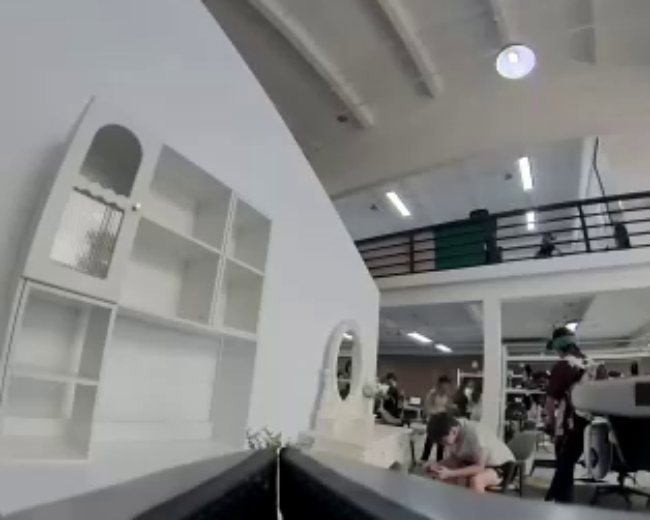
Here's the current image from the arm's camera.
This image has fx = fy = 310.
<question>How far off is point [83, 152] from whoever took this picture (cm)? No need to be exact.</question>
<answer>I'd estimate 77cm.</answer>
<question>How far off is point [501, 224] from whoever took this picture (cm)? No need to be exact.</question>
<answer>I'd estimate 489cm.</answer>
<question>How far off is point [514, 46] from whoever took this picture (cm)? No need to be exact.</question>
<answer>I'd estimate 332cm.</answer>
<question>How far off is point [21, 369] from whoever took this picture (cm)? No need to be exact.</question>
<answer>I'd estimate 57cm.</answer>
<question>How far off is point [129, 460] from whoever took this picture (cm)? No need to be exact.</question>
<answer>I'd estimate 75cm.</answer>
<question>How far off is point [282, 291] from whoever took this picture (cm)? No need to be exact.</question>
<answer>I'd estimate 192cm.</answer>
